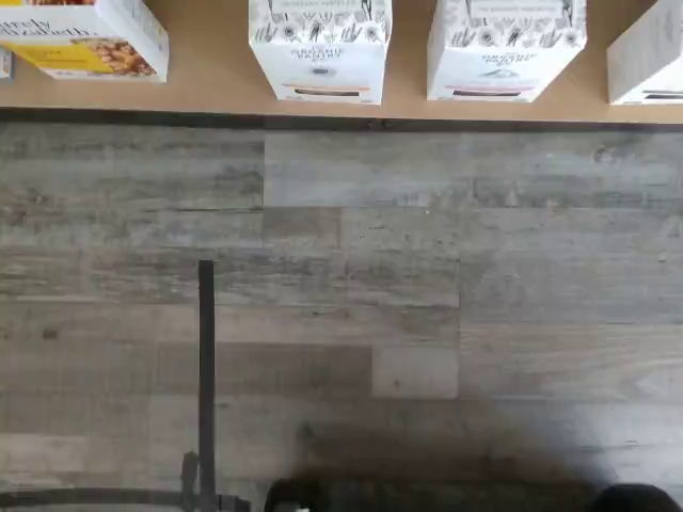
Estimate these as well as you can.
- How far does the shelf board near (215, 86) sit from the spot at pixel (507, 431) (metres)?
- Estimated: 0.538 metres.
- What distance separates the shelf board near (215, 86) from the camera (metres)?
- The shelf board near (215, 86) sits about 0.742 metres away.
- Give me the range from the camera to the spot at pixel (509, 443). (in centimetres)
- It's about 79.0 centimetres away.
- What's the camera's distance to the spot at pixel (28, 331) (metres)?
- The depth is 0.815 metres.
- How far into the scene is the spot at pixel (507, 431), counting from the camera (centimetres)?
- The camera is 79.1 centimetres from the spot at pixel (507, 431).
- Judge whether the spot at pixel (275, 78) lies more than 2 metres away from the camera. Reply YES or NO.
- NO
